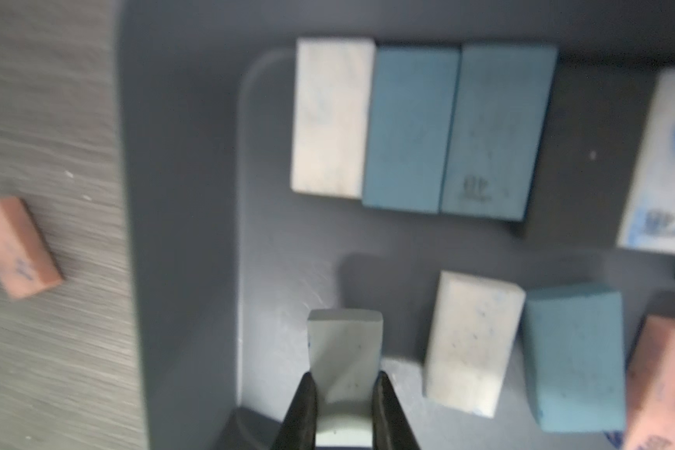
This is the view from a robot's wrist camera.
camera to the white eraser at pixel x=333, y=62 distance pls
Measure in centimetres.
7.9
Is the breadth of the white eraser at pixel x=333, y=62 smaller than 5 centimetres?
yes
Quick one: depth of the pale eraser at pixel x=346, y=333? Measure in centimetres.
8.3
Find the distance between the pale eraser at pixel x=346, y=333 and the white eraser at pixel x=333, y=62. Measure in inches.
3.1
